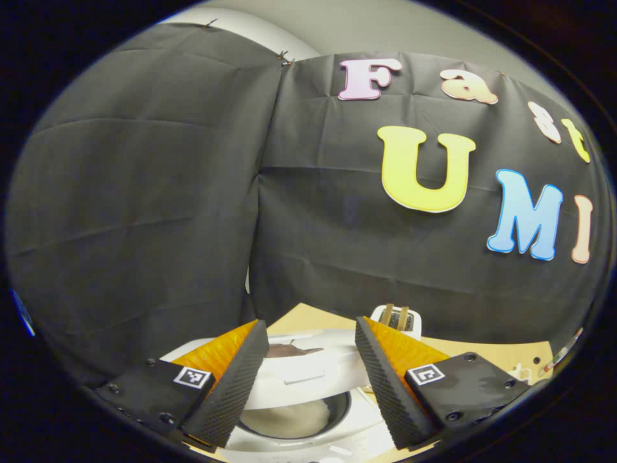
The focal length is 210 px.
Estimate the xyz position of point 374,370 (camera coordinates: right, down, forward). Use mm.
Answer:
(36, 84, 82)

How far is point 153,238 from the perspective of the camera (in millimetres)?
566

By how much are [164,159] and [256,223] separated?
0.513 metres

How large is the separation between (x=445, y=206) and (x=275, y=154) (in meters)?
0.714

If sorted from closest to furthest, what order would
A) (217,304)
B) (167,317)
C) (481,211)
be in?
1. (481,211)
2. (167,317)
3. (217,304)

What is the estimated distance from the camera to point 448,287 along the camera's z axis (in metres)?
0.580

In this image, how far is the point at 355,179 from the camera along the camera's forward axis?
699mm

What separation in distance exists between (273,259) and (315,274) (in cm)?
21.1

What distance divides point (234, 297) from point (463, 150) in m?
1.139

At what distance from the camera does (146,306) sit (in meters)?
0.544

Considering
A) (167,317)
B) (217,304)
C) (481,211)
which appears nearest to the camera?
(481,211)

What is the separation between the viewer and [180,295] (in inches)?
25.75

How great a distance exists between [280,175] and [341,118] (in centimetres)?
37.4

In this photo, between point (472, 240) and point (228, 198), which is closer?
point (472, 240)

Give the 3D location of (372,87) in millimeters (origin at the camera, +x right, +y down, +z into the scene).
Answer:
(264, -681, 618)

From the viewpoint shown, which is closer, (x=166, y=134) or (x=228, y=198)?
(x=166, y=134)

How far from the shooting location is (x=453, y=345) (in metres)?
0.476

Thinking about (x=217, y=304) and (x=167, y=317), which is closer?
(x=167, y=317)

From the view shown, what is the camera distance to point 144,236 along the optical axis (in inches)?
21.20

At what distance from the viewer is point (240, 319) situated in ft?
2.903

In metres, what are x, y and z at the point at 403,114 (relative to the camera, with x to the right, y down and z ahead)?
(0.355, -0.499, 0.586)

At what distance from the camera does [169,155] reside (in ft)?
1.811

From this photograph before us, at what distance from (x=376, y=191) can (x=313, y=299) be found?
1.806 ft
